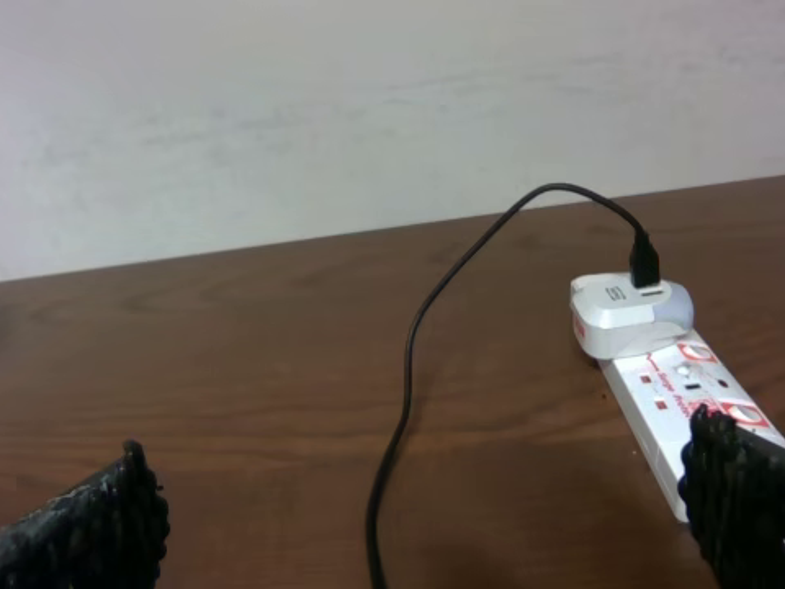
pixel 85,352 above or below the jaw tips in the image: above
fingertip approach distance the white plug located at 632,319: 8.4 inches
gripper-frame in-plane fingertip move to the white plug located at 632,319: right: 5.4 inches, down: 3.0 inches
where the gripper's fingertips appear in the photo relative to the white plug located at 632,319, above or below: below
